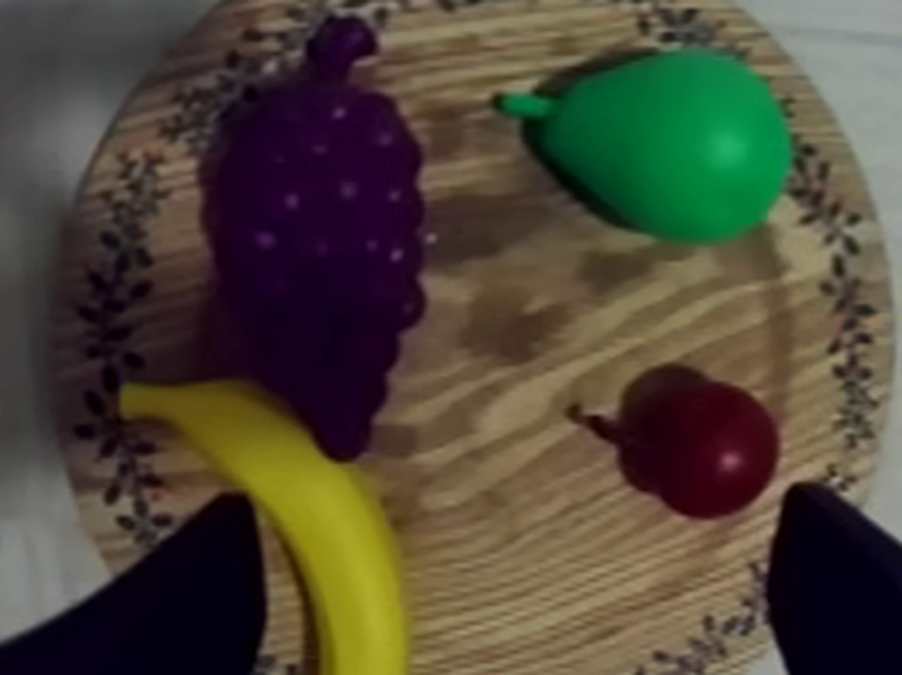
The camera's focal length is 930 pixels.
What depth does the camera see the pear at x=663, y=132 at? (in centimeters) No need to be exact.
about 29 cm
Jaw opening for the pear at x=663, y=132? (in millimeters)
about 78 mm
